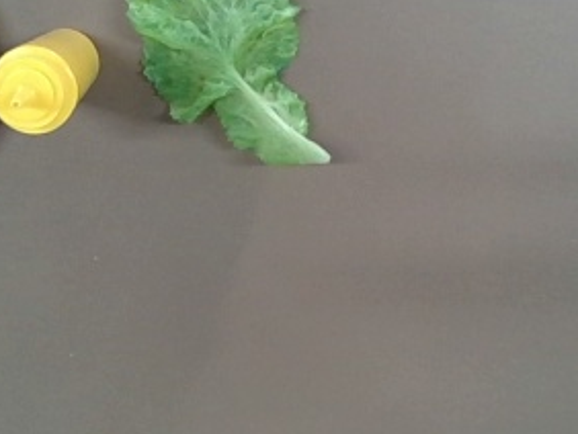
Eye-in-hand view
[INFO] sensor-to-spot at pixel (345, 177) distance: 58.8 centimeters
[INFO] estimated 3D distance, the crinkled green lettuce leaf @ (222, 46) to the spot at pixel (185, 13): 3.4 centimeters
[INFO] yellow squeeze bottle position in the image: (39, 78)
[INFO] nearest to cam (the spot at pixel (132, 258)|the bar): Not found
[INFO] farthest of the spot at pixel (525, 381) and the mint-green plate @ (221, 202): Not in frame
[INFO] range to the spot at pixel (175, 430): 63.5 centimeters
